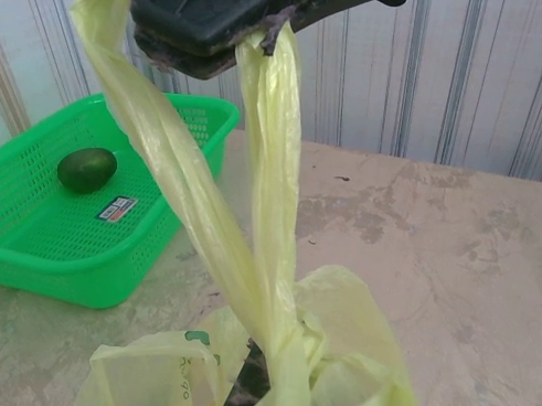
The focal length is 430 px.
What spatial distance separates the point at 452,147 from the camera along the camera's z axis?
2.303ft

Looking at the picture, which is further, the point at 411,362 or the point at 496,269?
the point at 496,269

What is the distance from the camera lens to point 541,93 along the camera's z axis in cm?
61.0

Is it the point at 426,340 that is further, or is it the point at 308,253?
the point at 308,253

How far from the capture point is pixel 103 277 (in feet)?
1.314

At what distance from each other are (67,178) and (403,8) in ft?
1.762

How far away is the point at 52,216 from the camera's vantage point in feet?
1.889

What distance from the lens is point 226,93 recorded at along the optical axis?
81.8 centimetres

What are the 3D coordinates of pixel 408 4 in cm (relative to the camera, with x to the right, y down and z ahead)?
(20.0, -28.7, 61.8)

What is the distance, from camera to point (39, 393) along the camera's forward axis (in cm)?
37.5

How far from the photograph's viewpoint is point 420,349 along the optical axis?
0.398 metres

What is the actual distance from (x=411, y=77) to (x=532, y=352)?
436 millimetres

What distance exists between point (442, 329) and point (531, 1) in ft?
1.476

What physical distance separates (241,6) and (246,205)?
0.523 meters

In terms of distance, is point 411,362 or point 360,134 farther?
point 360,134

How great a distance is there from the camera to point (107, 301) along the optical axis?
0.436 m

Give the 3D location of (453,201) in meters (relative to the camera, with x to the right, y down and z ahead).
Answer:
(0.248, -0.002, 0.582)

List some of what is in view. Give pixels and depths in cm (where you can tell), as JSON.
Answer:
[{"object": "stretched handle strap", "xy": [262, 160]}, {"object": "dark green fruit", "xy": [86, 169], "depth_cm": 59.0}]
